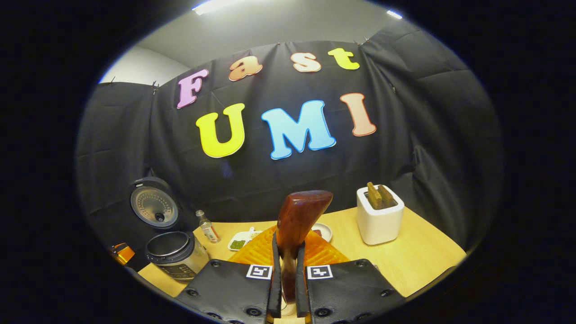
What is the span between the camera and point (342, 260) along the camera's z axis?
7.4 cm

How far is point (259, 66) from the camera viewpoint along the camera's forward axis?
2.301ft

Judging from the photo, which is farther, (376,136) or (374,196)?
(376,136)

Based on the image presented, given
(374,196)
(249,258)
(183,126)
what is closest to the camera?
(249,258)

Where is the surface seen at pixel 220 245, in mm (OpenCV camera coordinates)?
(-327, 428, 523)

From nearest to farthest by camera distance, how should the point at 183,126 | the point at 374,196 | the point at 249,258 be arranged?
the point at 249,258, the point at 374,196, the point at 183,126

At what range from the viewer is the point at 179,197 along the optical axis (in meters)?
0.72

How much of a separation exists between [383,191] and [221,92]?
100.0cm

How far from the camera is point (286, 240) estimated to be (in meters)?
0.09

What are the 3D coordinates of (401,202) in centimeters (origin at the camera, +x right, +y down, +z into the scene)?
(34.3, 13.1, 32.9)

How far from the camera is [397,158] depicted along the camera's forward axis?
27.96 inches

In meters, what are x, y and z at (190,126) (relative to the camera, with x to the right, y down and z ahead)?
(-0.618, -0.273, 0.714)

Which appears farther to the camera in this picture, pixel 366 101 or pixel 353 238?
pixel 366 101

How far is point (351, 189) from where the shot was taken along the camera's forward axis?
771mm

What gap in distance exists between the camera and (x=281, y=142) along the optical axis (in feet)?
2.44

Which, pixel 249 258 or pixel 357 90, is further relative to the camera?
pixel 357 90

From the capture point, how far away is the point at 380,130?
72.6 centimetres

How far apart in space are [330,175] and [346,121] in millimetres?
358

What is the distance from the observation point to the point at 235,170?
0.76 meters

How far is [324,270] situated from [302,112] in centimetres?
77.9

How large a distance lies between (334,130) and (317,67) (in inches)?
19.57

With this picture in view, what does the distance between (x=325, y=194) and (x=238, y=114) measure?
776 mm

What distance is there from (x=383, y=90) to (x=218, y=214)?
1.40 metres
